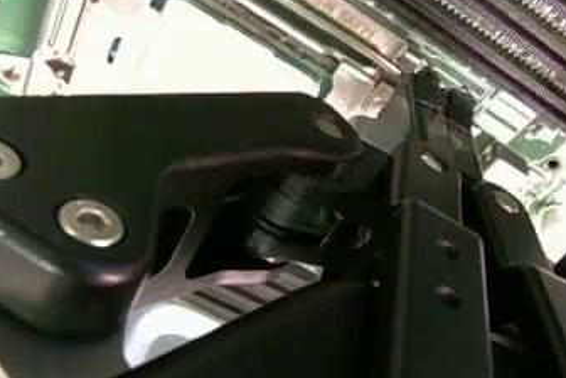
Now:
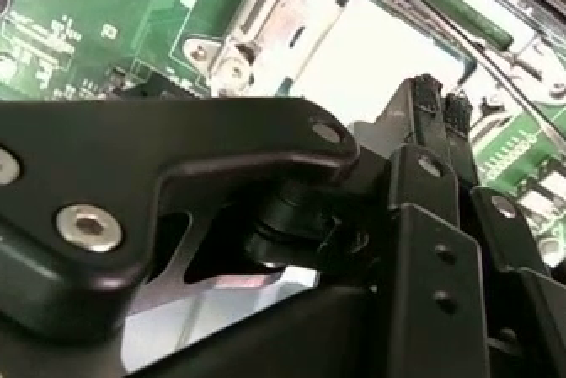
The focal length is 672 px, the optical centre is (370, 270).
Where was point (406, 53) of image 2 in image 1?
[251, 67]
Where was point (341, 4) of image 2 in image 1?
[157, 8]
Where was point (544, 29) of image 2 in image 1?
[414, 37]
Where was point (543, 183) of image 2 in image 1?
hidden
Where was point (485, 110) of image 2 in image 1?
hidden
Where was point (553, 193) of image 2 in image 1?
hidden
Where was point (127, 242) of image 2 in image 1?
on the gripper
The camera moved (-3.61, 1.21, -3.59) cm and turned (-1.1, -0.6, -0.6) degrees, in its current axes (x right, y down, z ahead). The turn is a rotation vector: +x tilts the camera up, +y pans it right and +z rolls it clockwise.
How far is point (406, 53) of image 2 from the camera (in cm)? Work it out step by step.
In image 1: (251, 67)
Lens distortion: small
With the camera's turn undone = (251, 67) rotated by (1.1, 0.6, 0.6) degrees = (260, 52)
Shift in x = 260 − 406 = -146 px
Pixels from centre = 260 − 370 = -110 px
Depth = (focal length × move right − pixels from centre × move ahead) ÷ shift = (672 × (-3.61) − (-110) × (-3.59)) ÷ (-146) = (-2425.92 − 394.9) ÷ (-146) = -2820.82 ÷ (-146) = 19.3 cm
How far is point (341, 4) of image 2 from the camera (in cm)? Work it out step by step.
In image 1: (157, 8)
Lens distortion: small
With the camera's turn undone = (157, 8) rotated by (1.1, 0.6, 0.6) degrees = (166, -8)
Shift in x = 166 − 341 = -175 px
Pixels from centre = 166 − 370 = -204 px
Depth = (focal length × move right − pixels from centre × move ahead) ÷ shift = (672 × (-3.61) − (-204) × (-3.59)) ÷ (-175) = (-2425.92 − 732.36) ÷ (-175) = -3158.28 ÷ (-175) = 18.0 cm
